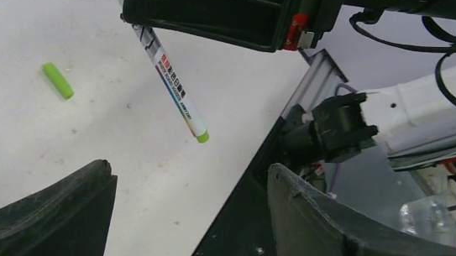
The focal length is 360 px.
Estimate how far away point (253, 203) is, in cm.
50.8
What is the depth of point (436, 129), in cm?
75.9
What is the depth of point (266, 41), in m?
0.186
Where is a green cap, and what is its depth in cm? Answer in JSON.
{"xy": [50, 70], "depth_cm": 38.8}
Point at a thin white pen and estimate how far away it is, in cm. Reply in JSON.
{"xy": [159, 59], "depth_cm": 20.8}
